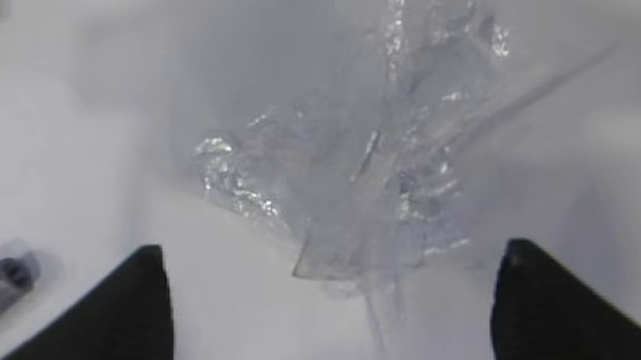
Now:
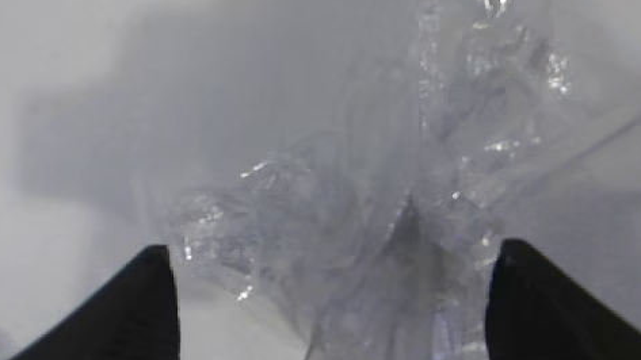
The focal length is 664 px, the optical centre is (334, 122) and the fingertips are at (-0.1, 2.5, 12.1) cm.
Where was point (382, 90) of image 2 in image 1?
[359, 50]
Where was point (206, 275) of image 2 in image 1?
[221, 201]
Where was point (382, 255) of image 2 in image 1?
[358, 180]
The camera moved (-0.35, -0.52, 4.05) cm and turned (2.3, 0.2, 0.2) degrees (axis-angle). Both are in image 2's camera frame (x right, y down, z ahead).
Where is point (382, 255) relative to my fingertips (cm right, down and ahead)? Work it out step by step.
In image 1: (358, 180)
Lens distortion: small
With the camera's turn undone = (358, 180) rotated by (-2.3, -0.2, -0.2) degrees = (356, 207)
Parallax in y = 207 - 255 = -48 px
Pixels from centre = 207 - 122 = 85 px
Depth = (focal length * move down - pixels from centre * move ahead) / parallax = (664 * (-0.52) - 85 * 4.05) / (-48) = (-345.28 - 344.25) / (-48) = -689.53 / (-48) = 14.4 cm
Right of the camera = (x - centre x) * depth / focal length = (382 - 334) * 14.4 / 664 = 1.0 cm
Down from the camera = (y - centre y) * depth / focal length = (255 - 122) * 14.4 / 664 = 2.9 cm
From the fingertips = (right, down, depth) - fingertips = (1.0, 2.9, 14.4) - (-0.1, 2.5, 12.1) = (1.1, 0.4, 2.3) cm
If I closed now, would that point be between the fingertips? no
